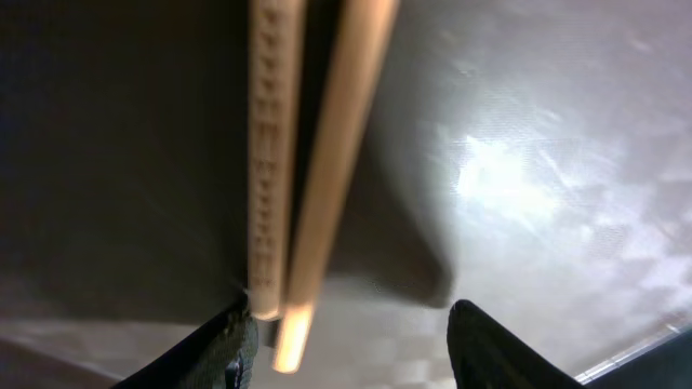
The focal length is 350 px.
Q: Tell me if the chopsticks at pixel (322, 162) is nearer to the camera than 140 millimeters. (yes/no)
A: yes
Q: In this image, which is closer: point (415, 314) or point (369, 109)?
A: point (369, 109)
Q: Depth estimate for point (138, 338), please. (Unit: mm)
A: 92 millimeters
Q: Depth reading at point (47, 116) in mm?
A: 65 millimeters
